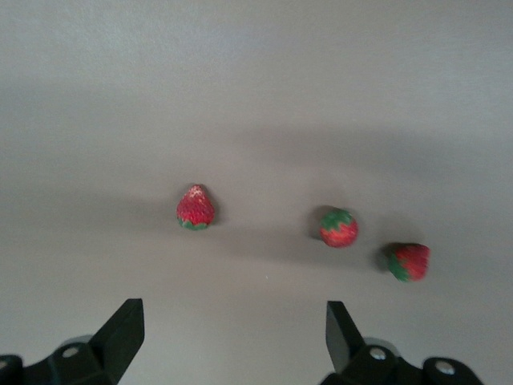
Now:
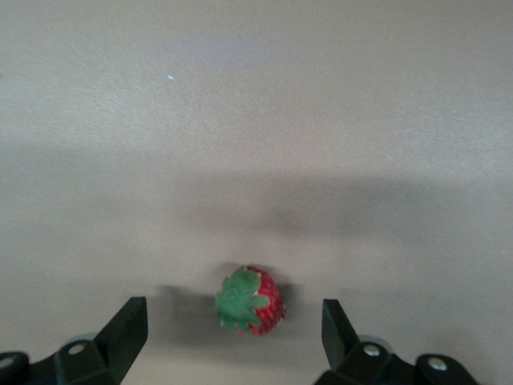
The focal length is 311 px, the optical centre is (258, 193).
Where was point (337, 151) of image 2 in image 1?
[239, 43]
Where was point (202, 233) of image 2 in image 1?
[154, 99]
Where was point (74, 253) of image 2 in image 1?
[73, 110]
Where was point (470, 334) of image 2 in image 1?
[329, 173]
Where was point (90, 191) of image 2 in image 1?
[79, 68]
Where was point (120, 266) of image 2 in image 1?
[103, 120]
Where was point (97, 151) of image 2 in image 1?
[82, 39]
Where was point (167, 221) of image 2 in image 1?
[130, 90]
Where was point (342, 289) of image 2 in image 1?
[245, 140]
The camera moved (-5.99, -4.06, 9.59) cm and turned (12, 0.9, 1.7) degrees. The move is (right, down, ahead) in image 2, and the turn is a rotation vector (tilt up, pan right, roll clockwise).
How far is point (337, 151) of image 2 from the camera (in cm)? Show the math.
In image 1: (239, 43)
Lens distortion: small
Without the rotation = (239, 43) rotated by (-12, -0.9, -1.7) degrees = (232, 117)
Parallax in x = 232 - 337 = -105 px
Pixels from centre = 232 - 258 = -26 px
Depth = (focal length · move right - pixels from centre · move ahead) / parallax = (311 · (-5.99) - (-26) · 9.59) / (-105) = (-1862.89 - (-249.34)) / (-105) = -1613.55 / (-105) = 15.4 cm
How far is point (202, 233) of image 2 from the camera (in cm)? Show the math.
In image 1: (154, 99)
Lens distortion: small
Without the rotation = (154, 99) rotated by (-12, -0.9, -1.7) degrees = (151, 170)
Parallax in y = 170 - 233 = -63 px
Pixels from centre = 170 - 193 = -23 px
Depth = (focal length · move down - pixels from centre · move ahead) / parallax = (311 · (-4.06) - (-23) · 9.59) / (-63) = (-1262.66 - (-220.57)) / (-63) = -1042.09 / (-63) = 16.5 cm
